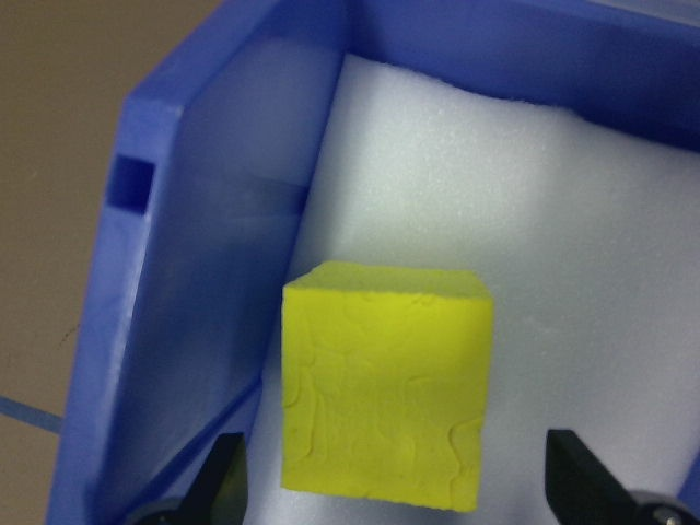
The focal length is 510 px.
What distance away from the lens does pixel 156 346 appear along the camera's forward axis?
11.4 cm

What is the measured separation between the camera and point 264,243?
16.5 cm

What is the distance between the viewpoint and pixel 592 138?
0.181 meters

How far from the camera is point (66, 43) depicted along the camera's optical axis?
23.7 cm

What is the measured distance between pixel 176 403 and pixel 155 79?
8.1cm

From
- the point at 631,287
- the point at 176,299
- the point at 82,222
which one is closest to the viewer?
the point at 176,299

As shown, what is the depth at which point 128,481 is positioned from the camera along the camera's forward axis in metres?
0.119

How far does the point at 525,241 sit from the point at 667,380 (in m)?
0.074

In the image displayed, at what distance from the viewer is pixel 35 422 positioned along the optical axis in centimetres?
26.4

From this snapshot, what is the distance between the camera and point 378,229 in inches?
7.65

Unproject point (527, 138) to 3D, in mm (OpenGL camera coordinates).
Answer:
(63, 45, -184)

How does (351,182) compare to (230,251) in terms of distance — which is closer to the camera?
(230,251)

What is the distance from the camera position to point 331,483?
147 millimetres

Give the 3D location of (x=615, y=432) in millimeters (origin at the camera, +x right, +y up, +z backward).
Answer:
(99, -64, -192)

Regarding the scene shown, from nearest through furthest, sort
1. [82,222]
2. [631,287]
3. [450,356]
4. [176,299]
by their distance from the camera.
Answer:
[176,299] → [450,356] → [631,287] → [82,222]

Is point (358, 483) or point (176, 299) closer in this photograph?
point (176, 299)

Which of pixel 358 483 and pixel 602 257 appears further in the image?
pixel 602 257

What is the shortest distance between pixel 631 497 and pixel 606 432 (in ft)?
0.293

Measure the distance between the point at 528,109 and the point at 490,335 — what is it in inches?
3.62

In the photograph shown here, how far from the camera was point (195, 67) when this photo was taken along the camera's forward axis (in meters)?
0.103

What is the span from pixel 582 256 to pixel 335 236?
9.2 centimetres

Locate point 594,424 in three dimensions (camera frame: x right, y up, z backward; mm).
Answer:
(92, -62, -193)

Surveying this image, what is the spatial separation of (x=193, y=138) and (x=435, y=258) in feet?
0.370
